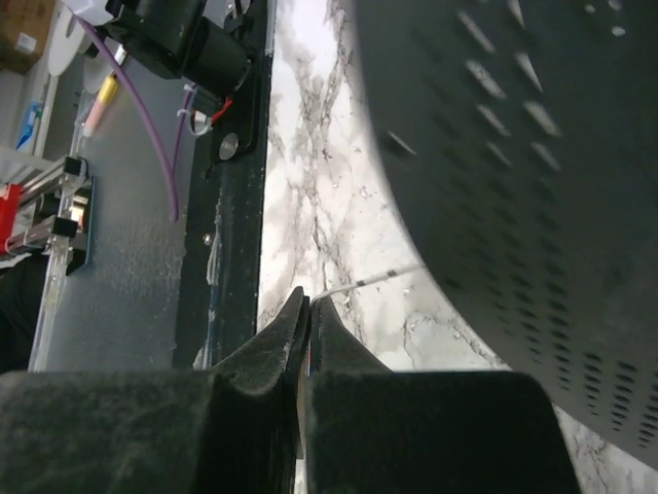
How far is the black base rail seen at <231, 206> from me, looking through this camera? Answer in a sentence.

The distance from the camera to the black base rail seen at <231, 206> is 416 mm.

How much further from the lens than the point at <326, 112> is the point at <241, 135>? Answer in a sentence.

The range offset of the point at <241, 135> beyond the point at <326, 112> is 65 mm.

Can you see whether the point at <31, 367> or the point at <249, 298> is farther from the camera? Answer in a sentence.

Comparing the point at <249, 298> and the point at <31, 367>, the more distant object is the point at <31, 367>.

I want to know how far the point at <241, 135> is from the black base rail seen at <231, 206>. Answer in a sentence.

The straight-line distance between the point at <241, 135> and the black base rail seen at <231, 206> is 75 mm.

